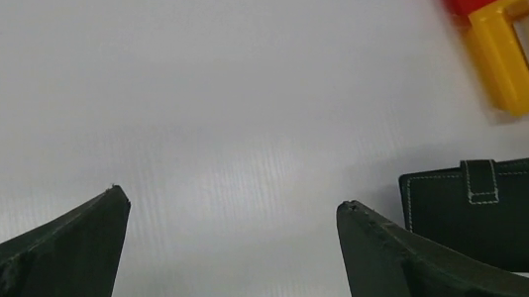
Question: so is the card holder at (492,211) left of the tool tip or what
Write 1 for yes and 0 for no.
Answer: 0

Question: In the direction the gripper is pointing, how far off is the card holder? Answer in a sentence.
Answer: The card holder is 6.6 cm ahead.

